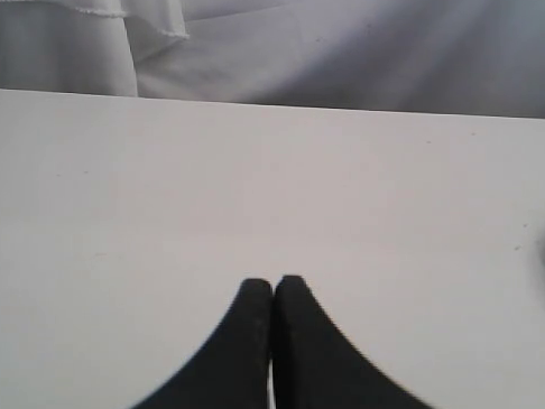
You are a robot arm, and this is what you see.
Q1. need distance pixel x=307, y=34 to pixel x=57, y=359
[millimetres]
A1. 579 mm

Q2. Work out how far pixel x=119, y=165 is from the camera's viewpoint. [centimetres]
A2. 53.0 cm

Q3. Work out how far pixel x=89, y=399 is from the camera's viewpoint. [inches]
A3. 12.6 in

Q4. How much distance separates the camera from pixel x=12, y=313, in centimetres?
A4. 37.3 cm

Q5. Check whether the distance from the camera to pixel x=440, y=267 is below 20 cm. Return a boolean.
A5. false

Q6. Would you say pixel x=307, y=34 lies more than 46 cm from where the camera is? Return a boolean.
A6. true

